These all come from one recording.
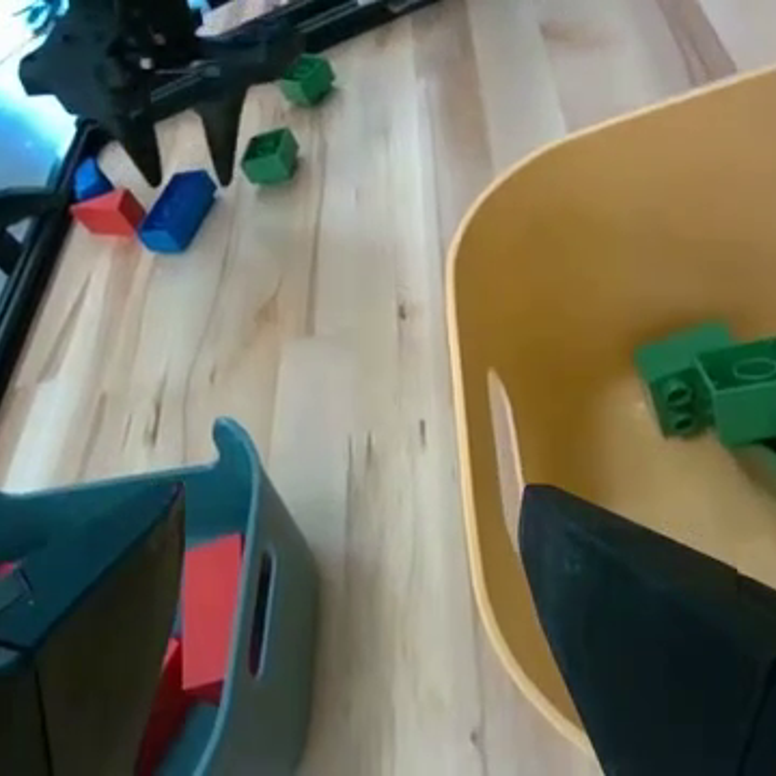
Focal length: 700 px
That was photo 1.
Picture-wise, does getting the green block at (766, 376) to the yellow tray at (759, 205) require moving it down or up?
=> up
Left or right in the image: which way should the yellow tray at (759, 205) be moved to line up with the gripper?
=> left
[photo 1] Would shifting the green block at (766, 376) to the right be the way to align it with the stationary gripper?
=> No.
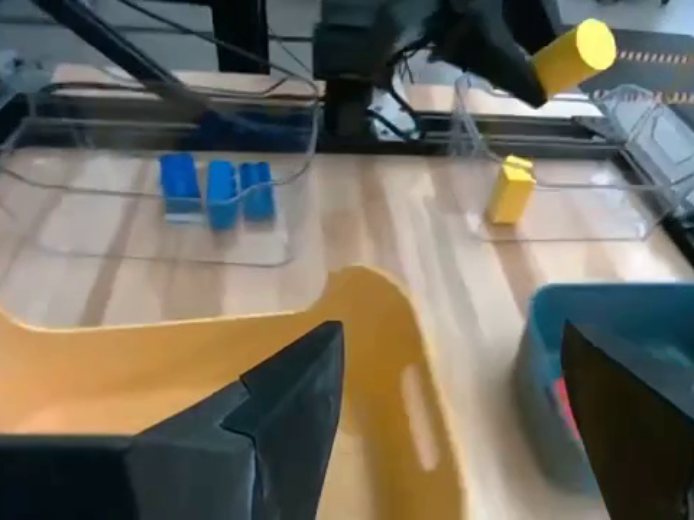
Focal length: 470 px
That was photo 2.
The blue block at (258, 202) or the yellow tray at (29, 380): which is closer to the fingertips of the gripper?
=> yellow tray
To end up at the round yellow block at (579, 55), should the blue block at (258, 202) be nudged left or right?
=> right
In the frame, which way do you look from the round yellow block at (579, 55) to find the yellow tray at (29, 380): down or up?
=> down
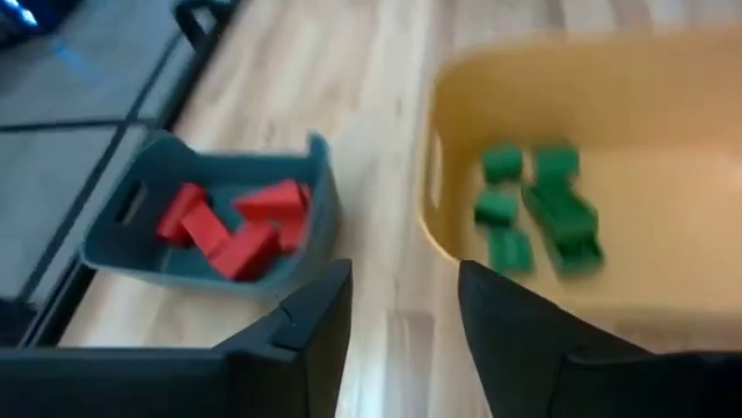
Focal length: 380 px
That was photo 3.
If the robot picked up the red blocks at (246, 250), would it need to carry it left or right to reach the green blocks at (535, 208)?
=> right
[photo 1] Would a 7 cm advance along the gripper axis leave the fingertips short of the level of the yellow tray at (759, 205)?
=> Yes.
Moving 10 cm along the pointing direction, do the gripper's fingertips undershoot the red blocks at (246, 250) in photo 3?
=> Yes.
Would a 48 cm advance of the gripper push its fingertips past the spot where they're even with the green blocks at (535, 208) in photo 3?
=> Yes.
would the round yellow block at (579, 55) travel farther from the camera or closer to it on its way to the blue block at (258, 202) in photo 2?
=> farther
